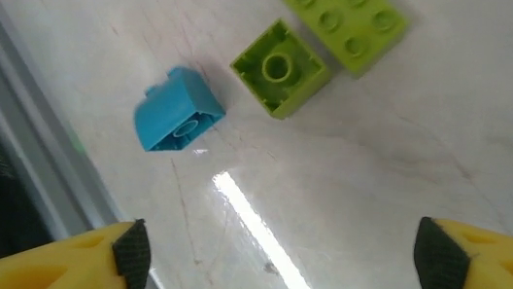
> Suppose the robot is aiming for the small lime-green brick seen at x=280, y=67 but is positioned above the small blue brick seen at x=177, y=111 by mistake. To fix this, should it move left or right?
Right.
> Reading the camera's view from left to right, is the gripper reached after the small blue brick seen at x=177, y=111?
Yes.
> In image coordinates where y increases downward, which object has the bigger y value: the lime-green eight-stud brick seen at x=337, y=16 or the small blue brick seen at x=177, y=111?
The small blue brick.
